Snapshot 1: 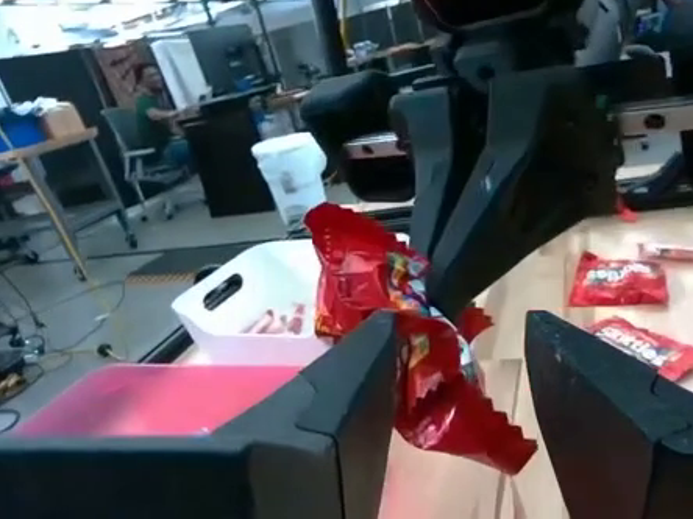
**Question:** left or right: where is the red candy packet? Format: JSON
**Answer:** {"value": "right"}

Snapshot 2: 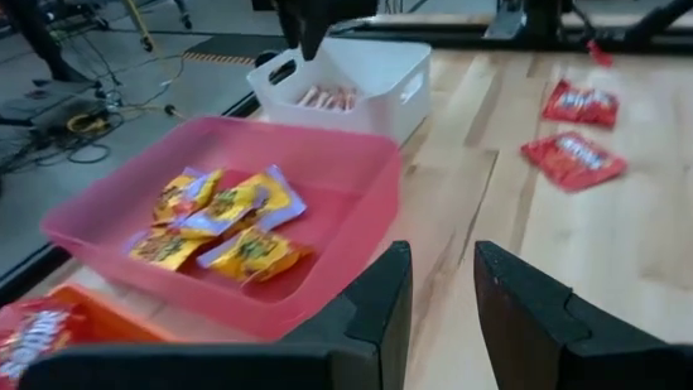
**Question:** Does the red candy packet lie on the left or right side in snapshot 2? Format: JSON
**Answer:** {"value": "left"}

